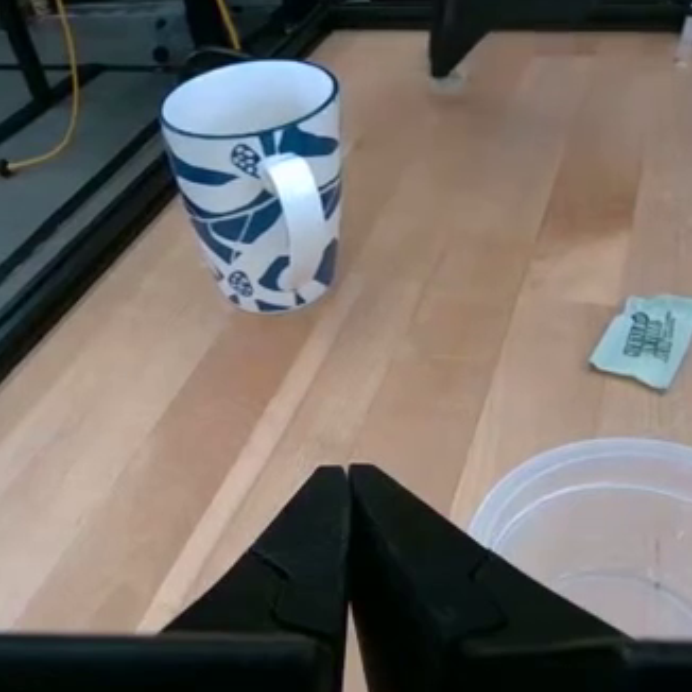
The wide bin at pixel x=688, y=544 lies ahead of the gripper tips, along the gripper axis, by 97 mm.
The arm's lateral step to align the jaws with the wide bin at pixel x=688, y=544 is 128 mm to the right.
